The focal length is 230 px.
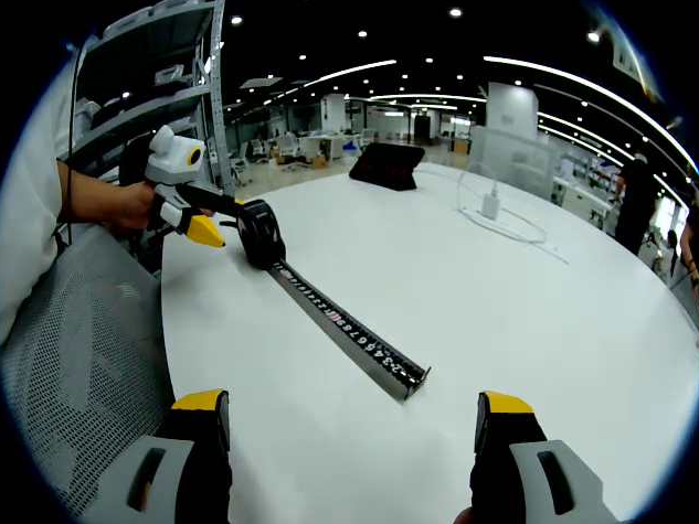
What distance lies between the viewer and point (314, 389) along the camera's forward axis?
156mm

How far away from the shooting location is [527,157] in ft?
2.63

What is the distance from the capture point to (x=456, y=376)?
0.16 m

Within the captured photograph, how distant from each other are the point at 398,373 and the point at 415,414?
35mm

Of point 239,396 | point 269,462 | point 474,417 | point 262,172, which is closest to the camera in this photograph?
point 269,462

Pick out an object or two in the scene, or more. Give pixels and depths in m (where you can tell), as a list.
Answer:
- mesh chair (74,351)
- tablet (389,163): 0.619 m
- black tape measure case (260,230): 0.284 m

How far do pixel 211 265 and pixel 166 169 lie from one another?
16.1 cm

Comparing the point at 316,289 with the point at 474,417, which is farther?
the point at 316,289

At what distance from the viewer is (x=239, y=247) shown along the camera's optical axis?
1.143 feet

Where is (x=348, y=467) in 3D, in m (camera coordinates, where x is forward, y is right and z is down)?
(0.105, -0.001, 0.129)

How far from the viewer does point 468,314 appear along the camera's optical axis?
0.697 feet

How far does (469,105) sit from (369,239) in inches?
242.29

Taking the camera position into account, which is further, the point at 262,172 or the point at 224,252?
the point at 262,172

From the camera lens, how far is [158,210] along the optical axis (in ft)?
0.71

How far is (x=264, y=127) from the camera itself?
16.373ft

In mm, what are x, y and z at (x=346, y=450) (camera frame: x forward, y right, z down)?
(116, -3, 122)

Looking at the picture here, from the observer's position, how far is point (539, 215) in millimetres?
466

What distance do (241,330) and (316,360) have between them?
86 millimetres
